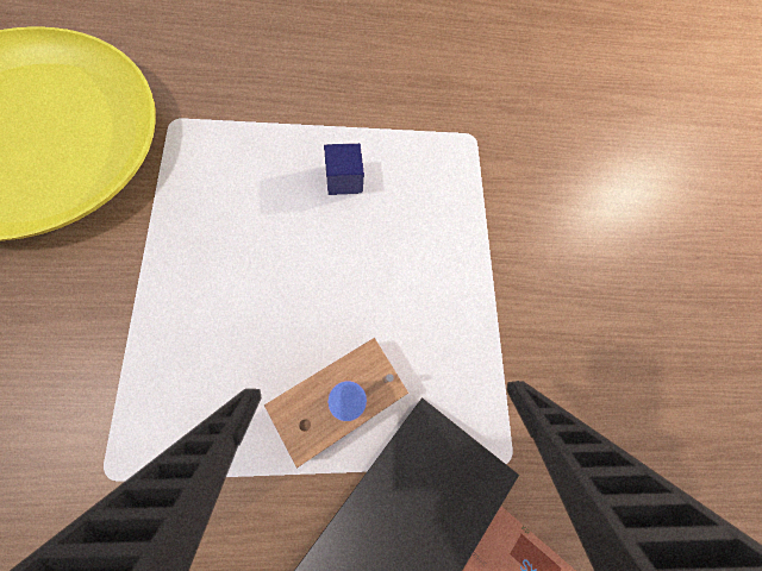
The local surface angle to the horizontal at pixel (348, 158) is 0 degrees.
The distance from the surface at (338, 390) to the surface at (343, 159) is 0.174 m.
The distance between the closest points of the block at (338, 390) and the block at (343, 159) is 0.126 m.
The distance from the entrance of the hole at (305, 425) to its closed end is 0.004 m.
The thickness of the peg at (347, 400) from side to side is 0.021 m.
